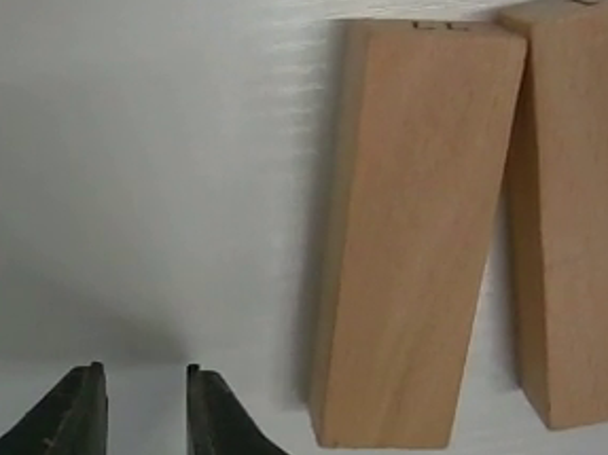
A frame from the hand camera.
Range to the surface at x=418, y=434? A rough figure will do. Reply in plain English.

Approximately 15 centimeters.

Let me know the depth of the surface at x=320, y=381. A rough figure will do. Reply in plain English.

About 15 centimeters from the camera.

How far is the surface at x=456, y=149 from where the picture was taken? A rough figure will do. Reply in plain English.

Roughly 13 centimeters.

distance from camera to the surface at x=223, y=263? A rough figure will do. Reply in plain English.

It's roughly 15 centimeters from the lens.

is the surface at x=405, y=189 closer than 10 centimeters to the camera
(yes/no)

no

